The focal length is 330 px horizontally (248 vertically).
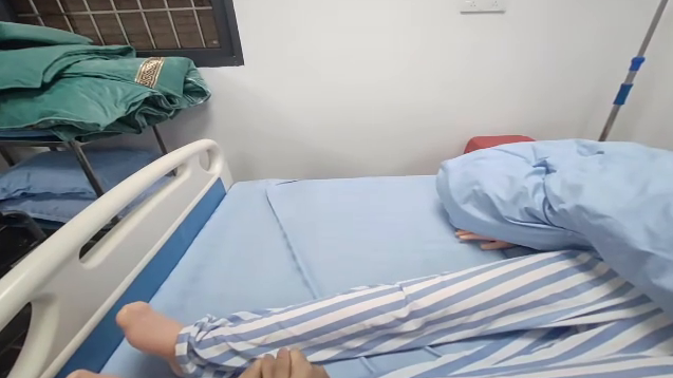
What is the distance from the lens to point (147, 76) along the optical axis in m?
1.03

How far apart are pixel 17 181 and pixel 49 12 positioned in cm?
94.8

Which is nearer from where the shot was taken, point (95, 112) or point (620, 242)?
point (620, 242)

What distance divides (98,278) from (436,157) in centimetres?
138.5

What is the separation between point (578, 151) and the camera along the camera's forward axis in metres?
0.65

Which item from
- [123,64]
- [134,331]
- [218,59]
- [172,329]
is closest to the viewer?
[134,331]

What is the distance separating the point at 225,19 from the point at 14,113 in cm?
79.7

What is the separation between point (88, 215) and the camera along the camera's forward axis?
53.2cm

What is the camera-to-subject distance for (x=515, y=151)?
749 millimetres

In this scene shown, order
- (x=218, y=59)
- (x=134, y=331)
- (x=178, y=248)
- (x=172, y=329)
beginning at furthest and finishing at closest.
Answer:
(x=218, y=59), (x=178, y=248), (x=172, y=329), (x=134, y=331)

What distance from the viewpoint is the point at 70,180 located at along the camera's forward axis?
1.32 m

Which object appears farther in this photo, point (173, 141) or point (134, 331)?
point (173, 141)

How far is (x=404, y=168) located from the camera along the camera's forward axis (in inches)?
62.81

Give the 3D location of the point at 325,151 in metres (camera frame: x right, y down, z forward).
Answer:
(-0.051, -0.247, 1.536)

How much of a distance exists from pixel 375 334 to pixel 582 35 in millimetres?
1516

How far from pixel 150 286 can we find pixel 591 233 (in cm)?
80.4

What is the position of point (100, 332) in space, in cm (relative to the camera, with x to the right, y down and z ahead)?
(-37.3, 29.2, 57.4)

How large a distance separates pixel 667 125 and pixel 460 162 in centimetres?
108.8

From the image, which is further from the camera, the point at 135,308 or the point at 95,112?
the point at 95,112

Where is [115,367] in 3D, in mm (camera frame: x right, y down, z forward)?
(-353, 368, 591)

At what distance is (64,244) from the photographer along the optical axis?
48.3 cm

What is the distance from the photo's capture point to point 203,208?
0.92m

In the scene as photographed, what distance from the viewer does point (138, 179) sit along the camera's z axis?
0.64m
